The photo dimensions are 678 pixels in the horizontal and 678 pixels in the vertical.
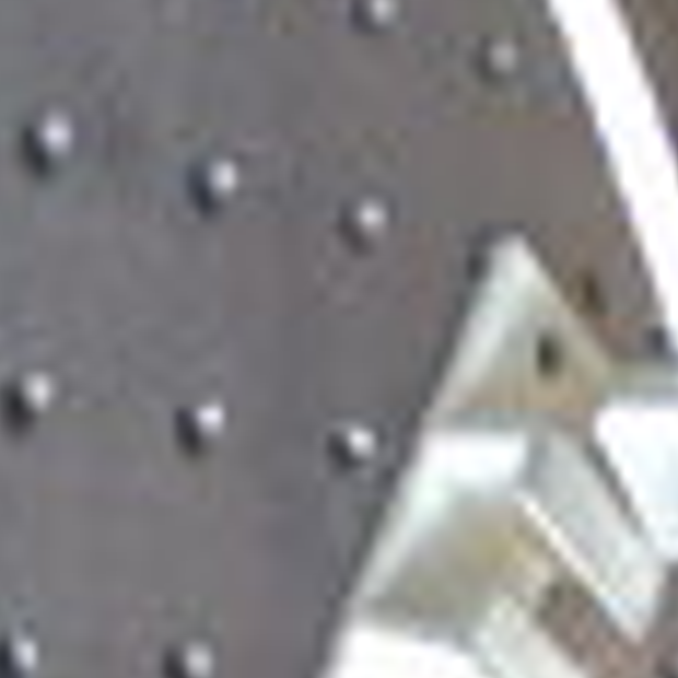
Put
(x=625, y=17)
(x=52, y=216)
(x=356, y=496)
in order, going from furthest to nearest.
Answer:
1. (x=625, y=17)
2. (x=356, y=496)
3. (x=52, y=216)

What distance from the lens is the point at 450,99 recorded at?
0.637 feet

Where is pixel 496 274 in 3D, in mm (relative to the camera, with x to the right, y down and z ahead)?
(25, -8, 193)

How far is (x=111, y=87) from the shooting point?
0.162 m

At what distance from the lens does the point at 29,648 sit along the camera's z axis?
152 mm

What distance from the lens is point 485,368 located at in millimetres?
190

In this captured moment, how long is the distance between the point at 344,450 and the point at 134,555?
3.7cm

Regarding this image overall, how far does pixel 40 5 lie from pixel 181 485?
0.051 metres

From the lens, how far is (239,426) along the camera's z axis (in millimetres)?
170

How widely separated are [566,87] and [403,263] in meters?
0.043

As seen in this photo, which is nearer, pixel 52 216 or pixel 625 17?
pixel 52 216

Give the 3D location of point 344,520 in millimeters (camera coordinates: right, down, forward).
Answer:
(1, 20, 179)

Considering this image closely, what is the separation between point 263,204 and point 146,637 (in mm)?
48

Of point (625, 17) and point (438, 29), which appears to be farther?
point (625, 17)

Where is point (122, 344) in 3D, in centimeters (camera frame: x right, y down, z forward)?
(-2.8, 0.1, 16.1)

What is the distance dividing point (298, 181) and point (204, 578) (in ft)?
0.146

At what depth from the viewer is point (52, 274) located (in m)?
0.156

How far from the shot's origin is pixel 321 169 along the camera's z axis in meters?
0.180

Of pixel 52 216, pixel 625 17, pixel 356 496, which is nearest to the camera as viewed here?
pixel 52 216

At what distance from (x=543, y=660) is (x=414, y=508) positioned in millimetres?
29

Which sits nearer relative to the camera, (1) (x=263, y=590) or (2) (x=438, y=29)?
(1) (x=263, y=590)

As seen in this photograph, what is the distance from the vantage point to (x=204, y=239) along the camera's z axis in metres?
0.169

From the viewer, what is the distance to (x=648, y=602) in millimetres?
174
